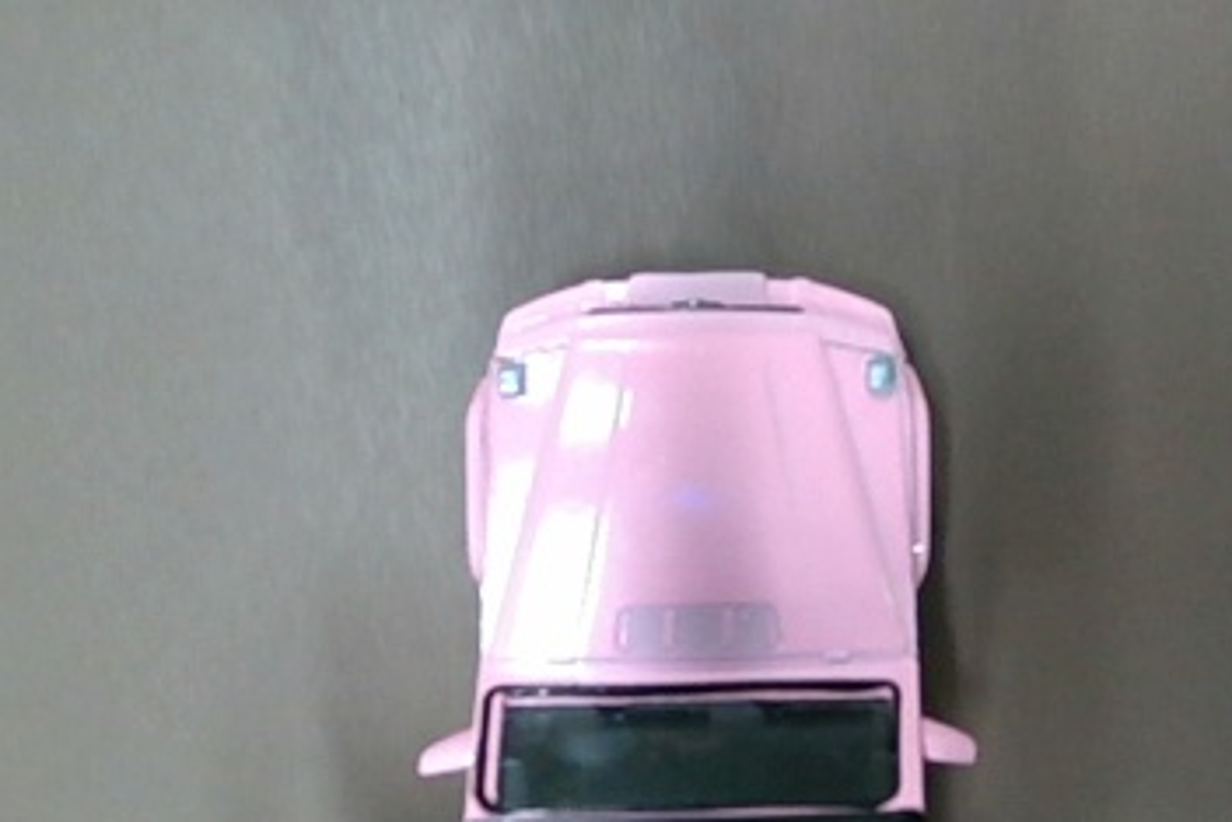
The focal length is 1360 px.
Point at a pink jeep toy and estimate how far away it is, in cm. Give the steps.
Position in the image: (694, 445)
Endpoints: (682, 273), (699, 811)
Size in the image = sqrt((699 - 682)^2 + (811 - 273)^2) = 538 px
Real size: about 5.9 cm
Depth = focal length * real size / size in the image = 1360 * 5.9 / 538 = 14.9 cm
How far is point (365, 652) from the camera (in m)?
0.175
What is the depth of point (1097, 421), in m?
0.174
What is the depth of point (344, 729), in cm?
17.5
